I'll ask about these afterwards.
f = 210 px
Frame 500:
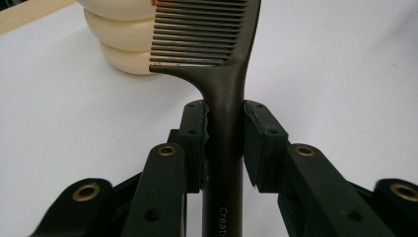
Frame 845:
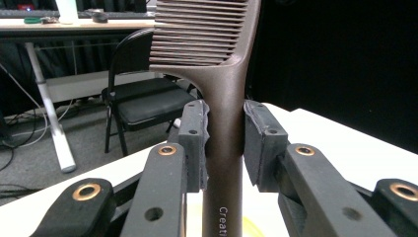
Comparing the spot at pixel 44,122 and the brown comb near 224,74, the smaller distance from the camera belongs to the brown comb near 224,74.
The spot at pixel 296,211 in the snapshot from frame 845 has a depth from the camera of 7 cm.
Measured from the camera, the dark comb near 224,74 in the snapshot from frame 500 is 9 cm away.
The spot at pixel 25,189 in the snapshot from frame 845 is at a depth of 104 cm.
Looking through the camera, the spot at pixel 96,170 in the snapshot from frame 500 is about 18 cm away.
